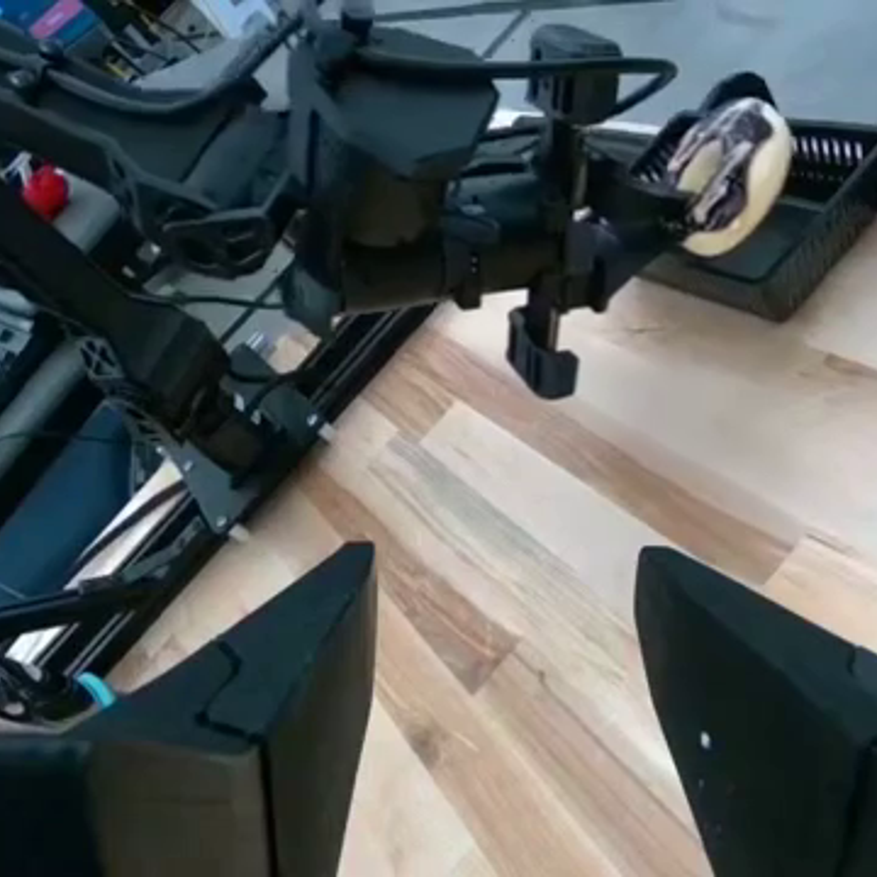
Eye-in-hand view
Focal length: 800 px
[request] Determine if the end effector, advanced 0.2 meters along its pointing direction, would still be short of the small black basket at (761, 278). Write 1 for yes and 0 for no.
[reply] 1
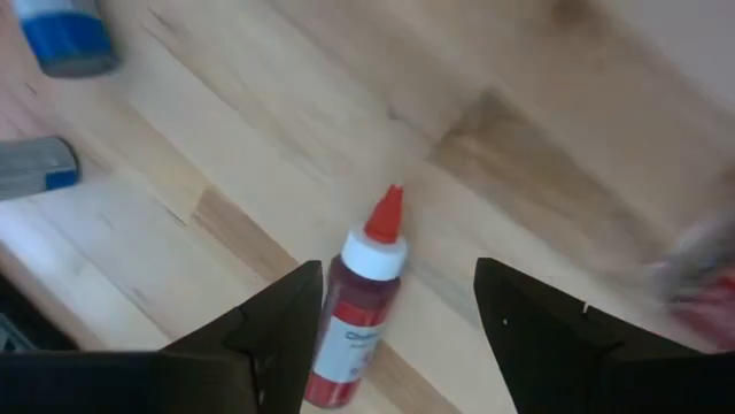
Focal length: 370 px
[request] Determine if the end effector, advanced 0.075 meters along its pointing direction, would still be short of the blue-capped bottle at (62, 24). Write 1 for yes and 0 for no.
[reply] 1
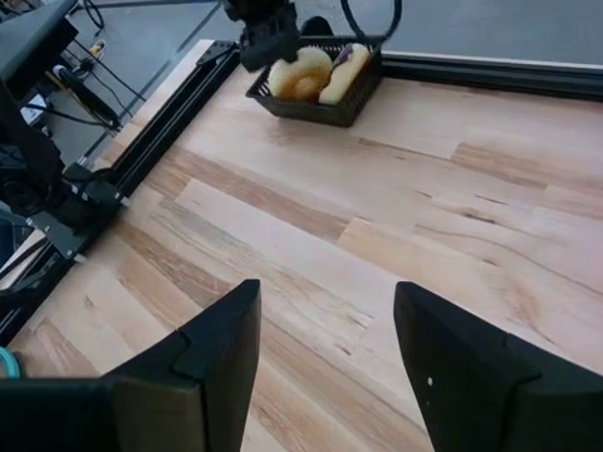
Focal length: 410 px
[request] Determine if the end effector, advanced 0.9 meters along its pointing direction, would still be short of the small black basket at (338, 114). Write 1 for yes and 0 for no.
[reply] 0
